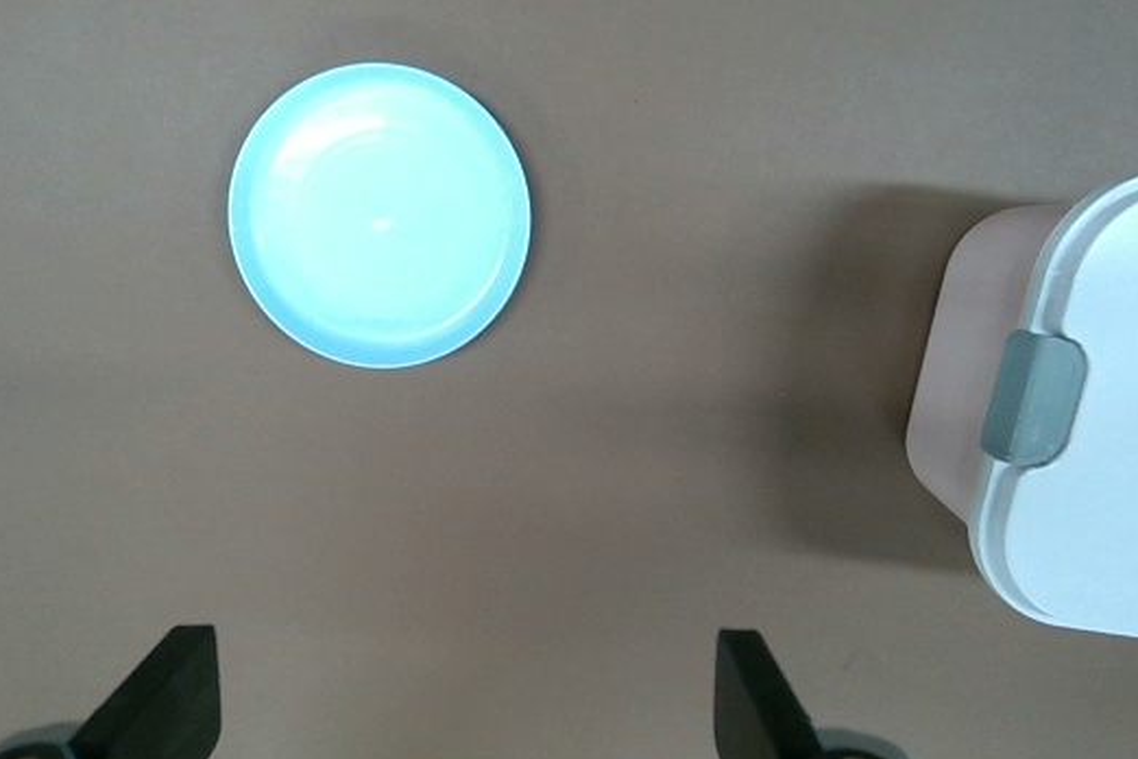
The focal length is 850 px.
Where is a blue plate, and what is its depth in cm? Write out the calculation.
Pixel: (378, 210)
Edges: (380, 64), (380, 367)
Apparent span = 367 - 64 = 303 px
Actual span ~ 18.5 cm
Depth = focal length * actual span / apparent span = 850 * 18.5 / 303 = 51.9 cm
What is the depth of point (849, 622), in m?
0.603
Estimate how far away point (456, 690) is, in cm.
60.8
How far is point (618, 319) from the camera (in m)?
0.553
